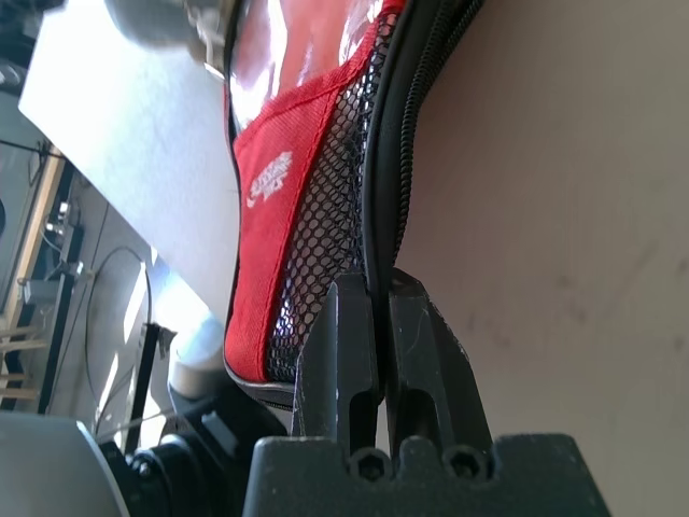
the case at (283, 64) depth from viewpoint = 187mm
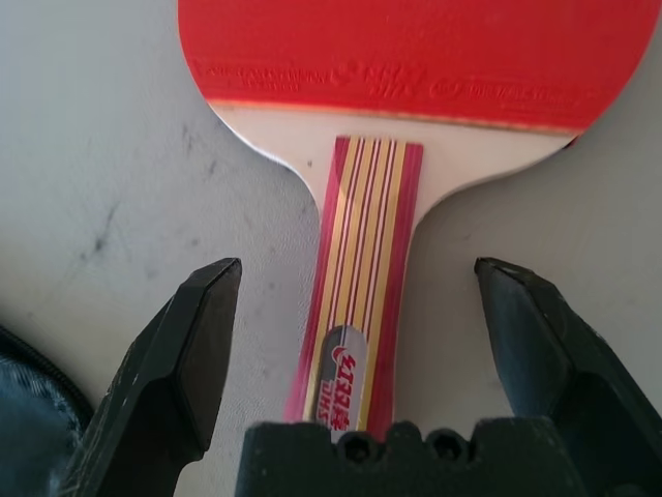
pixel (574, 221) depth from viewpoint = 124mm
